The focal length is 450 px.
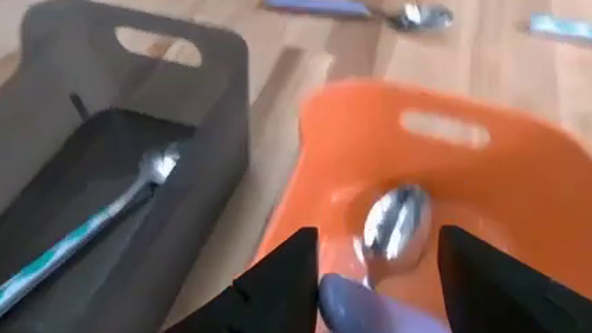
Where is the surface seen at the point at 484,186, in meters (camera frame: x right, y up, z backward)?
(0.106, -0.011, -0.244)

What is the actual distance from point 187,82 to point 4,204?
0.130 metres

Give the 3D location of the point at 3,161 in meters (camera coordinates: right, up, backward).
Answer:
(-0.172, 0.003, -0.283)

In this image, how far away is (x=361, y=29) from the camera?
0.389m

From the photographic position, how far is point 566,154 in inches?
8.00

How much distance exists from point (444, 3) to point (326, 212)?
0.853 ft

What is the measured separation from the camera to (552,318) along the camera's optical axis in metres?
0.059

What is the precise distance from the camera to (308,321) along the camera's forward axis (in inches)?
3.37

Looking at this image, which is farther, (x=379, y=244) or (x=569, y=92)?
(x=569, y=92)

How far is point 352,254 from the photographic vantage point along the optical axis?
0.253m

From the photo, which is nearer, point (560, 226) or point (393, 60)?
point (560, 226)

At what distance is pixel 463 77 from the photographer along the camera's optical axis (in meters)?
0.348

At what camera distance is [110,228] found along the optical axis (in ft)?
0.903

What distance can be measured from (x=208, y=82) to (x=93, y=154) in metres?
0.095

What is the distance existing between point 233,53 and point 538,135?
0.166 m

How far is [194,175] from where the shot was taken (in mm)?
221
